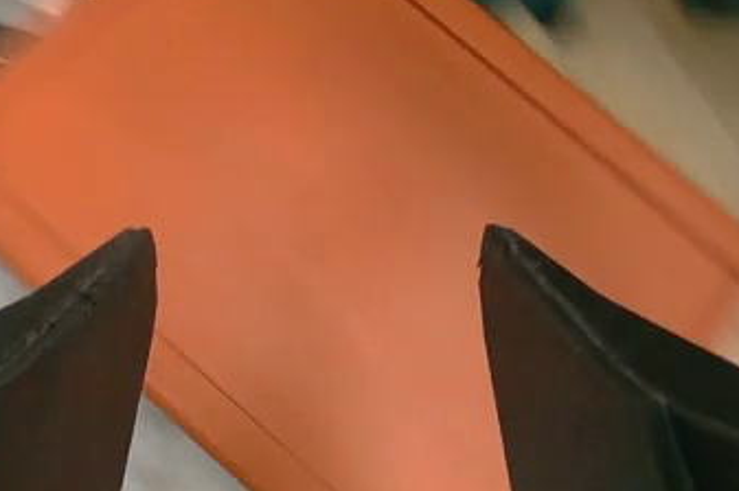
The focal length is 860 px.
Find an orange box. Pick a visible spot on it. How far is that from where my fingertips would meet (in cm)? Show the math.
Where the fingertips would meet: pixel (317, 247), depth ≈ 14.9 cm
Orange box: pixel (283, 99), depth ≈ 27.4 cm
Ahead = object depth - fingertip depth = 27.4 - 14.9 = 12.5 cm
Right of the fingertips ≈ -1.2 cm
Down from the fingertips ≈ -3.1 cm
Total distance = √(ahead² + right² + down²) = √(12.5² + (-1.2)² + (-3.1)²) = 12.9 cm
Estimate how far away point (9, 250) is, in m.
0.248
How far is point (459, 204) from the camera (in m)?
0.272
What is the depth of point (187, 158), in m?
0.265
